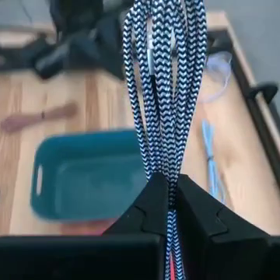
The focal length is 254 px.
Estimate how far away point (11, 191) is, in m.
0.456
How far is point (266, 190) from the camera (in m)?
0.463
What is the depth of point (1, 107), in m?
0.544
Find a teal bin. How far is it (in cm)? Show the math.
Pixel: (88, 183)
Endpoints: (83, 133), (91, 219)
Size in the image = √((91 - 83)² + (219 - 133)²) = 86 px
Real size ≈ 14.8 cm
Depth = focal length · real size / size in the image = 254 · 14.8 / 86 = 43.7 cm
